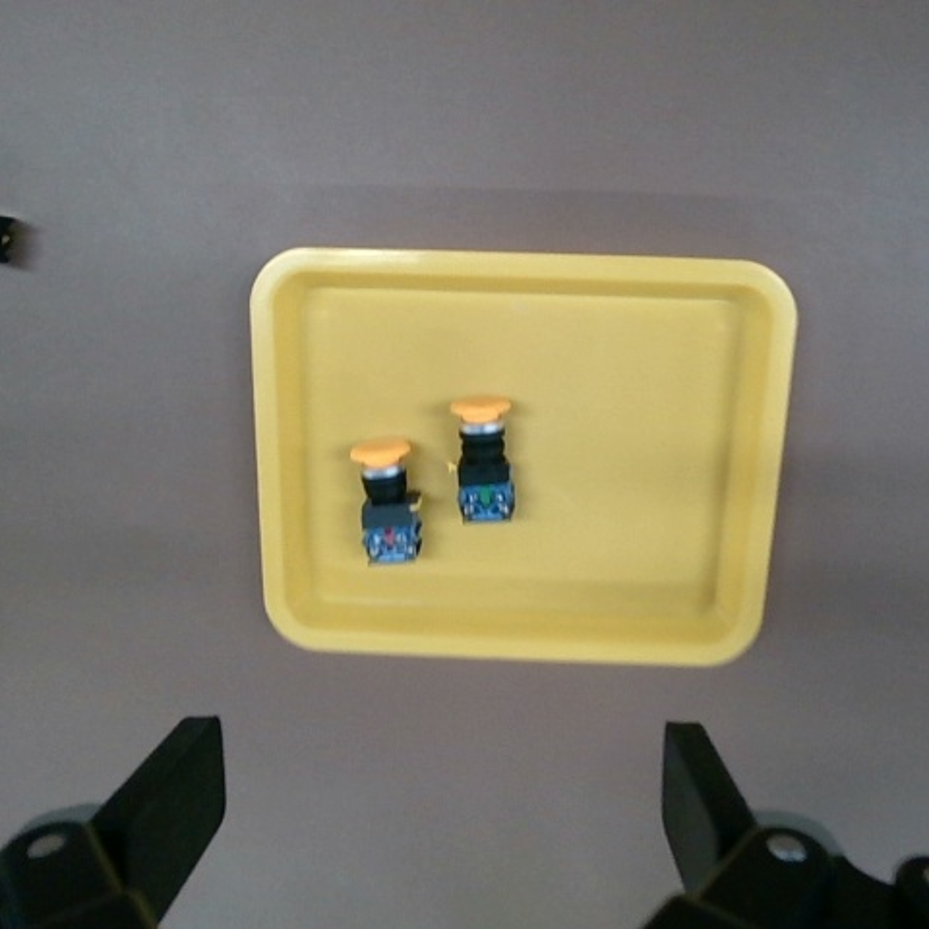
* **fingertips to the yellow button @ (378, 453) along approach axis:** 330 mm.
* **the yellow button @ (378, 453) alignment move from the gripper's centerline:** 66 mm to the left / 31 mm up.
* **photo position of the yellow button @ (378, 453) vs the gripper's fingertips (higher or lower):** Higher.
